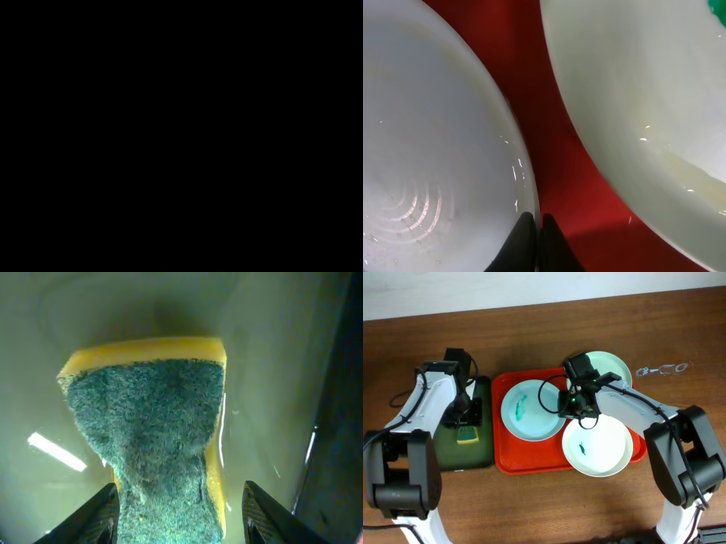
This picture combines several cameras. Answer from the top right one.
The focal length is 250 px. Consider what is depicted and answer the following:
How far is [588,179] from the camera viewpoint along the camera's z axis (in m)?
0.101

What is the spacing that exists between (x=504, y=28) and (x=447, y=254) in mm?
113

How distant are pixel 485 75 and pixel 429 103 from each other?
0.030 metres

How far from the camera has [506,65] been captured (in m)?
0.099

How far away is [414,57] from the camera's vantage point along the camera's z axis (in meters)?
0.102

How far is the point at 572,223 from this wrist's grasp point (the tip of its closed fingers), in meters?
0.021

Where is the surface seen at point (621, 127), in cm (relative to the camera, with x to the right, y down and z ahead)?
(2.5, -0.3, 8.1)

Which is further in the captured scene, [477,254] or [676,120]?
[477,254]

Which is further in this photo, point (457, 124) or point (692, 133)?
point (457, 124)

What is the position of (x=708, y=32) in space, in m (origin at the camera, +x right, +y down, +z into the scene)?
(0.048, -0.030, 0.072)

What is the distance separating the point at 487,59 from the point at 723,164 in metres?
0.094

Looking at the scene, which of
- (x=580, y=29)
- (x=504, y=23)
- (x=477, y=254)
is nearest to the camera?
(x=580, y=29)

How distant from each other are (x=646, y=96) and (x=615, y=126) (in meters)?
0.014

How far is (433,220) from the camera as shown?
0.123 meters

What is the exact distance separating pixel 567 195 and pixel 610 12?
71mm

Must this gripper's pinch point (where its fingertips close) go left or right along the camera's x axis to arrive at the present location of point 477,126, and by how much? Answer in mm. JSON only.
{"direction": "left", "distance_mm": 25}

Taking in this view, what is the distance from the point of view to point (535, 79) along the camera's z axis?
9.7cm

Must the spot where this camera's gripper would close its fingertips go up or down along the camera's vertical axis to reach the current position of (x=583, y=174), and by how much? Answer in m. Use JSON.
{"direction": "up", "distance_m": 0.019}

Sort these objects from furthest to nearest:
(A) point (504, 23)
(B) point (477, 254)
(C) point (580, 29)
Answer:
(B) point (477, 254), (A) point (504, 23), (C) point (580, 29)

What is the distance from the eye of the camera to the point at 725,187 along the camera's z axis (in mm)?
84

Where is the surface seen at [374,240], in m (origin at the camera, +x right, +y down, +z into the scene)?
(-0.099, 0.061, 0.138)

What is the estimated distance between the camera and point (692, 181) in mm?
84

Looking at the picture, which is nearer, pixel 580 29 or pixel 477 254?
pixel 580 29

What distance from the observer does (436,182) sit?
0.382 feet

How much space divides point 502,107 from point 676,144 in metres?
0.065

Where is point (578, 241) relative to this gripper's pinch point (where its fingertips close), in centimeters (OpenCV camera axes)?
(1.8, 1.2, 1.4)

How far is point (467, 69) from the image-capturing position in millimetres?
98
